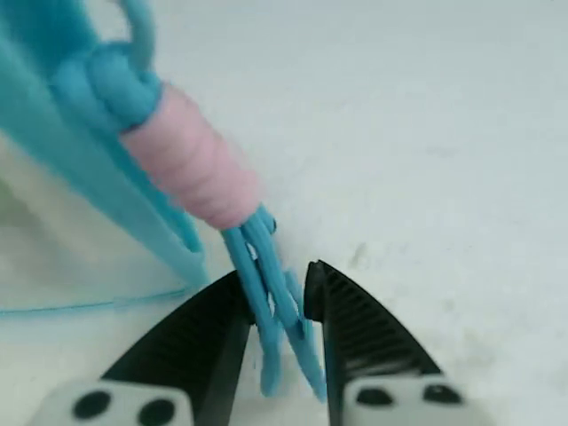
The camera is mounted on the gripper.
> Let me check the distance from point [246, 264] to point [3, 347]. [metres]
0.159
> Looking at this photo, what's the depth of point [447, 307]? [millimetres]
186
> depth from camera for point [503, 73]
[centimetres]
26.9
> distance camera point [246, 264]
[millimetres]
108
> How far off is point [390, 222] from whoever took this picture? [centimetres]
21.4
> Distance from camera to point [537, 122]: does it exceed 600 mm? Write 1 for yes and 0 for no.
0
